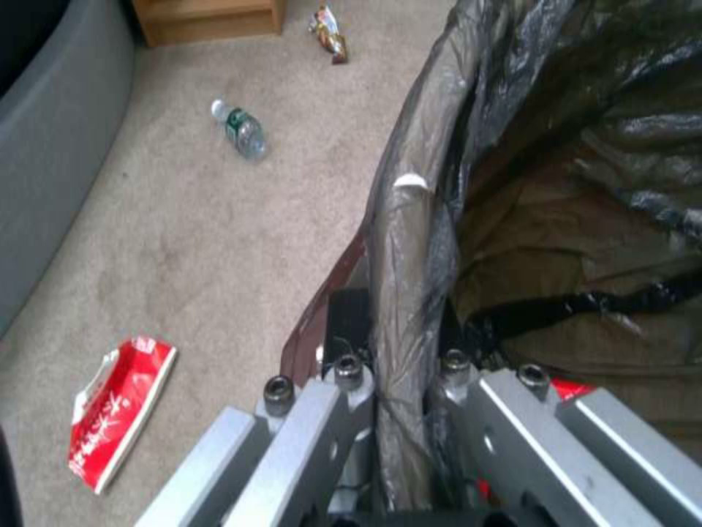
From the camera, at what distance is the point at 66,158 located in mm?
683

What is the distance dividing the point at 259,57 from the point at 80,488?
801mm

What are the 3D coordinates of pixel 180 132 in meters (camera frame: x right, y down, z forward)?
(-0.388, -0.231, 0.811)

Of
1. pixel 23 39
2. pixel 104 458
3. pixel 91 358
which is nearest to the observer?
pixel 104 458

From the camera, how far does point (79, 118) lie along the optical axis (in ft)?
2.360

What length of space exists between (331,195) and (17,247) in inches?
20.99

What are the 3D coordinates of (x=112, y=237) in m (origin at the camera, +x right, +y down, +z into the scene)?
(-0.454, -0.044, 0.677)

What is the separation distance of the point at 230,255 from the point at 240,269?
33 mm

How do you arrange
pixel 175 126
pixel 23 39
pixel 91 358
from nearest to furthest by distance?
pixel 91 358, pixel 23 39, pixel 175 126

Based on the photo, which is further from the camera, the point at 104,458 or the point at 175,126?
the point at 175,126

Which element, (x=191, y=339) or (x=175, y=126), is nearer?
(x=191, y=339)

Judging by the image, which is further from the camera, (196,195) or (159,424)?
(196,195)

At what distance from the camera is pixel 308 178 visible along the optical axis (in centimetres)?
71.5

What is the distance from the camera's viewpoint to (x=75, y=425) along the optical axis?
459mm

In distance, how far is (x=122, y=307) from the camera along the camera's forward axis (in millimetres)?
603

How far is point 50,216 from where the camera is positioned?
2.117 ft

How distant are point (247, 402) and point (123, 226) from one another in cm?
39.7

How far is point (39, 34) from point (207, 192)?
1.276ft

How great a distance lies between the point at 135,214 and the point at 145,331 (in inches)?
8.54

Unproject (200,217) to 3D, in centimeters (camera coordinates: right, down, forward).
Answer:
(-28.7, -7.4, 68.4)

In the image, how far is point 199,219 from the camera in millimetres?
680

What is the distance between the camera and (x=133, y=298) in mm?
609

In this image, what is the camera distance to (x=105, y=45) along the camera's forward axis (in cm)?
80.7
